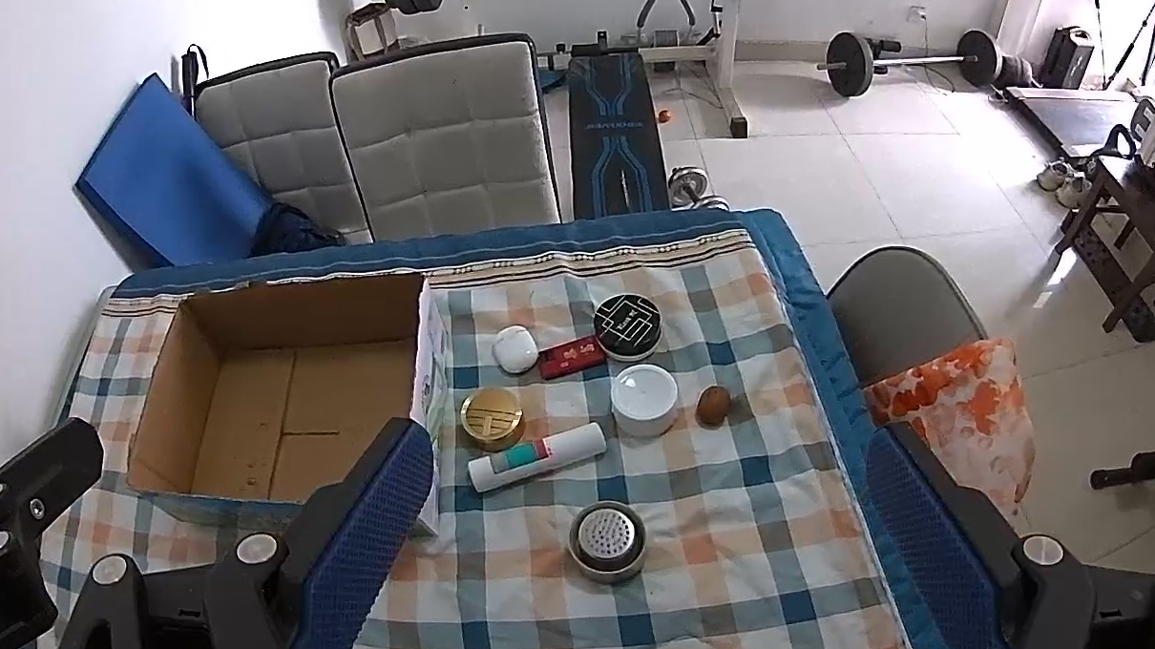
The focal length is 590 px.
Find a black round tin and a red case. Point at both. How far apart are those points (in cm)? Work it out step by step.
Black round tin: pixel (628, 329), depth ≈ 63.3 cm
Red case: pixel (572, 358), depth ≈ 62.1 cm
Difference in the image plane ≈ 6.7 cm
Depth difference = 63.3 − 62.1 = 1.2 cm
Total distance = √(difference in the image plane² + depth difference²) = √(6.7² + 1.2²) = 6.8 cm
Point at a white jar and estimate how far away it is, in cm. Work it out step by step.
Position in the image: (643, 399)
Edge pixels: (644, 364), (644, 437)
Size in the image = 437 − 364 = 73 px
Physical size ≈ 7.5 cm
Depth = focal length × physical size ÷ size in the image = 590 × 7.5 ÷ 73 = 60.6 cm
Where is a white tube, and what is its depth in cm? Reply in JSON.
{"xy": [537, 456], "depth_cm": 52.7}
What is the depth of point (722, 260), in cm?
70.2
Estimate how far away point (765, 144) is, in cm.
210.0
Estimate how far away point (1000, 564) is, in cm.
6.9
